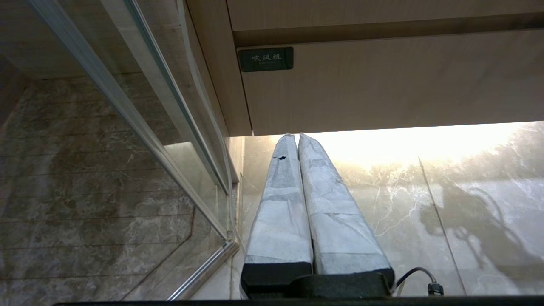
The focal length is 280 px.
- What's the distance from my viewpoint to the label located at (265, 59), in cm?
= 50.1
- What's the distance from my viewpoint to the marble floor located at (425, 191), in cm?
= 82.3
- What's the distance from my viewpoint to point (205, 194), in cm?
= 56.0
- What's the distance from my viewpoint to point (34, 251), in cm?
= 74.0
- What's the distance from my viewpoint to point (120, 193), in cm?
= 81.4
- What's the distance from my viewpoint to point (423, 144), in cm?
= 90.2
